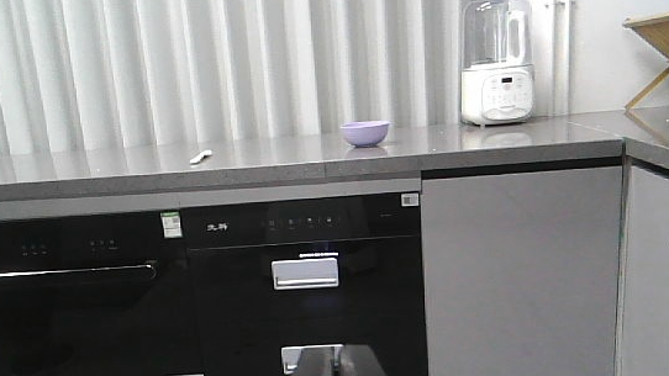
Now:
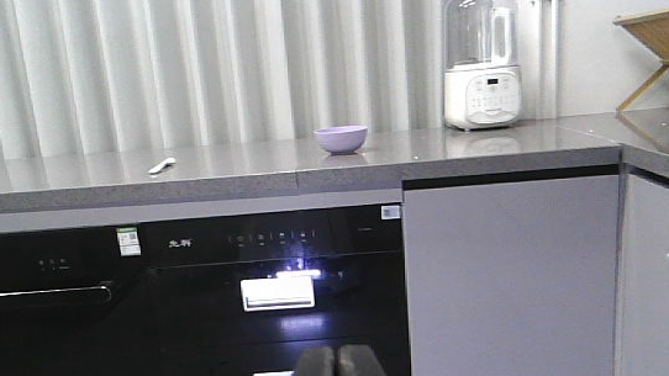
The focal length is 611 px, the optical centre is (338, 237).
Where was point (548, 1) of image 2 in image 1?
[561, 5]
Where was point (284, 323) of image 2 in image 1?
[310, 301]
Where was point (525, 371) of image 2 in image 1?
[533, 349]
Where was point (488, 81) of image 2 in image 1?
[502, 80]
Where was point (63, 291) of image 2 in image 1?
[112, 269]
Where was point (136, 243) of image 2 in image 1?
[178, 226]
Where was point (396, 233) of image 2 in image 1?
[415, 219]
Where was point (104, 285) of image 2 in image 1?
[149, 264]
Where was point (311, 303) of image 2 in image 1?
[336, 283]
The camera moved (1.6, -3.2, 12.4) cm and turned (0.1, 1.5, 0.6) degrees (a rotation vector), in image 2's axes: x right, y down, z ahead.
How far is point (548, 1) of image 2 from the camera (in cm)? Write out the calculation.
Match in image 1: (561, 5)
Lens distortion: small
Corrected for the turn = (561, 5) rotated by (-0.1, -1.5, -0.6) degrees = (540, 6)
Parallax in x = 540 − 548 = -8 px, too small to triangulate
Depth by eye ≈ 177.1 cm
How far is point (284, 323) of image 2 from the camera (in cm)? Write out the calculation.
Match in image 1: (310, 301)
Lens distortion: small
Corrected for the turn = (310, 301) rotated by (-0.1, -1.5, -0.6) degrees = (295, 303)
Parallax in y = 303 − 323 = -20 px
Pixels from centre = 303 − 237 = 66 px
Depth = (focal length × move down − pixels from centre × move ahead) / parallax = (611 × (-3.2) − 66 × 12.4) / (-20) = (-1955.2 − 818.4) / (-20) = -2773.6 / (-20) = 138.7 cm
